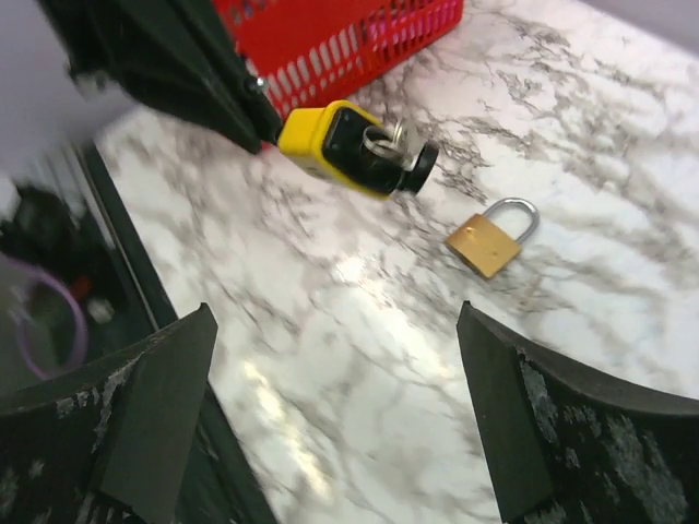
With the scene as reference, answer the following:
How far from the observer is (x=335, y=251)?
0.52 m

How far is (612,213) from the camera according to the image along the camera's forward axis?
0.46 m

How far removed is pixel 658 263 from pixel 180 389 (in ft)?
1.54

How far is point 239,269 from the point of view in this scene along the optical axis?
21.38 inches

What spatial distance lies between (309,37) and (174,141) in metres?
0.30

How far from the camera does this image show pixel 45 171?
72.6 cm

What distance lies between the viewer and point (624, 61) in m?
0.55

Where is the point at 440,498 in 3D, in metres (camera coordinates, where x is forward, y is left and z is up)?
(0.381, -0.079, -0.210)

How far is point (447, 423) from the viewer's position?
0.41 m

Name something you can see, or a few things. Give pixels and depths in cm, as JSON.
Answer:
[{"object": "keys", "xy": [400, 153], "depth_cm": 16.7}, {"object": "yellow padlock", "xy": [328, 141], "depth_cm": 16.7}]

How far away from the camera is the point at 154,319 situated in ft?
1.78

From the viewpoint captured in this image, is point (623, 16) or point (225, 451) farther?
point (623, 16)

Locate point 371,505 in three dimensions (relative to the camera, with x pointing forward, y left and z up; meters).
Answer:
(0.391, -0.018, -0.222)

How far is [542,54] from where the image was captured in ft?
1.91

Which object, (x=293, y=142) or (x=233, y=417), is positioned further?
(x=233, y=417)

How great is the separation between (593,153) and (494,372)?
1.581 ft

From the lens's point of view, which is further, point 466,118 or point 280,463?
point 466,118

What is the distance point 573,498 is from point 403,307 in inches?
15.57
